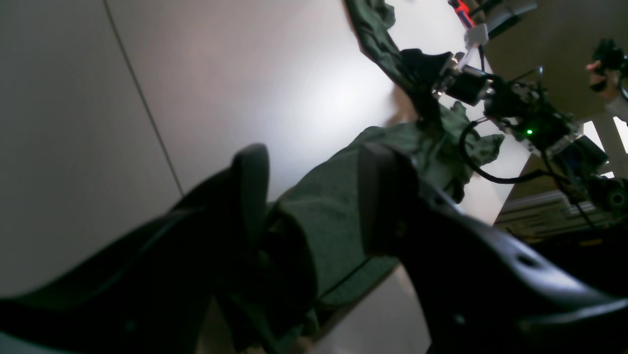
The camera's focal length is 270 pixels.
<question>the point at x=376, y=133 further from lens than the point at x=185, y=48
Yes or no?</question>
<answer>yes</answer>
<question>Check whether the point at x=67, y=26 lies at a greater depth than the point at x=399, y=308. Yes or no?</question>
<answer>no</answer>
<question>Check which of the point at x=85, y=180 and the point at x=316, y=89 is farther from the camera. Reply in plain English.</question>
<answer>Farther: the point at x=316, y=89</answer>
<question>What distance separates the point at x=517, y=202 from the camera? Reply in plain English.</question>
<answer>That's 93.5 centimeters.</answer>
<question>Estimate the distance that separates the point at x=376, y=133 and the point at x=85, y=180. Reply in plain English.</question>
<answer>Somewhere around 32.5 centimeters.</answer>
<question>What's the 3D distance the point at x=517, y=202 to the point at x=67, y=26? Reply in plain English.</question>
<answer>About 116.9 centimeters.</answer>
